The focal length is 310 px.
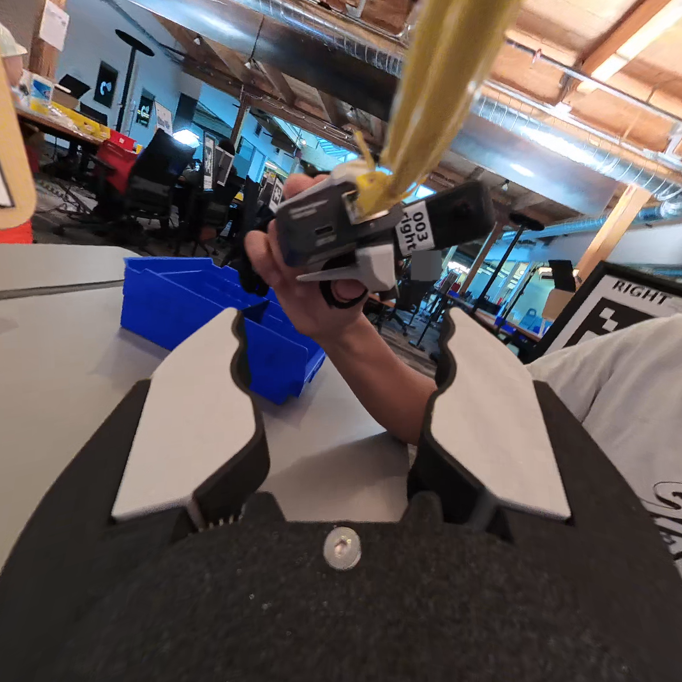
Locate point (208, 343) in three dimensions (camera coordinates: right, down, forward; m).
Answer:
(-0.042, 0.000, 0.101)

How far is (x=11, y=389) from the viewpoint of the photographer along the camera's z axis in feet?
0.981

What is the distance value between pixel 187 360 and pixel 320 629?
7.5 cm

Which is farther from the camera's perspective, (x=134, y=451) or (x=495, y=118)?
(x=495, y=118)

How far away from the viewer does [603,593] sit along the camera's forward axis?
0.158 ft

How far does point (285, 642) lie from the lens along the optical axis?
42 mm

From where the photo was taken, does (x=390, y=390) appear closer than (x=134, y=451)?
No

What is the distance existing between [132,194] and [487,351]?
3.005m

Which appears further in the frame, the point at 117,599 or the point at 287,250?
the point at 287,250

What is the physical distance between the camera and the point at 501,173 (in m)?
3.754

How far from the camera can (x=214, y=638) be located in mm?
42

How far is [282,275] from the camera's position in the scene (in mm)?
228

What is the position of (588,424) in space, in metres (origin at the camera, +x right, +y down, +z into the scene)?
(0.270, 0.089, 0.340)

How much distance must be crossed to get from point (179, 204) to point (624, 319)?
3.790m

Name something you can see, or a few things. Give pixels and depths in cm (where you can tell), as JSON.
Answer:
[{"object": "switch", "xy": [328, 229], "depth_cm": 12.9}, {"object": "blue bin", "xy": [200, 305], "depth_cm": 42.2}, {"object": "grey table", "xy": [54, 361], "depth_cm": 35.0}, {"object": "cord", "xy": [430, 78]}, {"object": "framed marker board", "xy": [620, 312], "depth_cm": 61.6}]

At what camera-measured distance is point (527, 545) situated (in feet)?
0.175

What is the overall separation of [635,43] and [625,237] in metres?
2.582

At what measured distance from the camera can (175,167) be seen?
253.6cm
